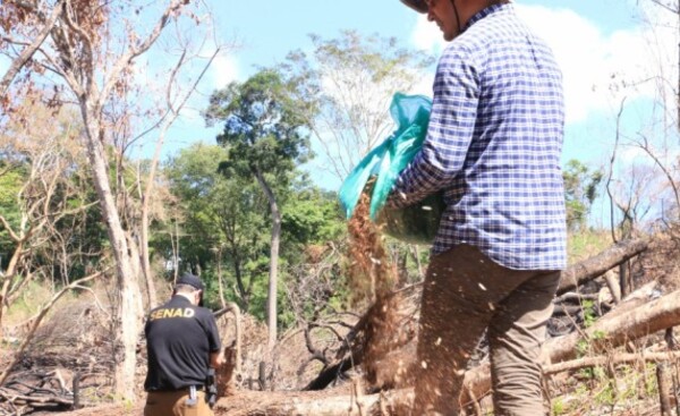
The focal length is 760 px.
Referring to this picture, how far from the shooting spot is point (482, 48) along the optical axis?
228cm

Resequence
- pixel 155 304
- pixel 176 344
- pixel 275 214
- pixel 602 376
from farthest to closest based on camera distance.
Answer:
pixel 275 214
pixel 155 304
pixel 176 344
pixel 602 376

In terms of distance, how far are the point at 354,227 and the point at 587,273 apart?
3.80 metres

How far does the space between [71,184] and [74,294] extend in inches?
309

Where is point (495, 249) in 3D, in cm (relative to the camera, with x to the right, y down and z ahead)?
(45, 12, 223)

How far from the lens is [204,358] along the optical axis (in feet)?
15.6

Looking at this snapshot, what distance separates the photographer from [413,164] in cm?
233

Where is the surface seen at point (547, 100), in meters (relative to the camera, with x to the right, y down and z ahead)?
(0.64, -0.33, 2.35)

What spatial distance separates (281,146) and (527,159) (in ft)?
91.5

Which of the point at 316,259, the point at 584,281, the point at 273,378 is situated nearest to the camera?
the point at 584,281

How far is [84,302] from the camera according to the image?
738 inches

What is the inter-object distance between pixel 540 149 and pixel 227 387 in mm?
3800

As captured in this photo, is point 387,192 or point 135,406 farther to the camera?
point 135,406

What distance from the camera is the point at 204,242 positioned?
1437 inches

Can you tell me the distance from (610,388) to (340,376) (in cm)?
277

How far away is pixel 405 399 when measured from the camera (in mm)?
2852

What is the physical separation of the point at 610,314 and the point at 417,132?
3.12m

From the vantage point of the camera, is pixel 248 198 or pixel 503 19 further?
pixel 248 198

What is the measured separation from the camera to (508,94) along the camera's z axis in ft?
7.46

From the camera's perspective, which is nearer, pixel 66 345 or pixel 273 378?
pixel 273 378

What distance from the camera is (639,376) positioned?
371 cm

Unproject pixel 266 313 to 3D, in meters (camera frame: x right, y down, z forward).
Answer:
(-2.76, 3.98, 28.86)

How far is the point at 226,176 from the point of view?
31.1m
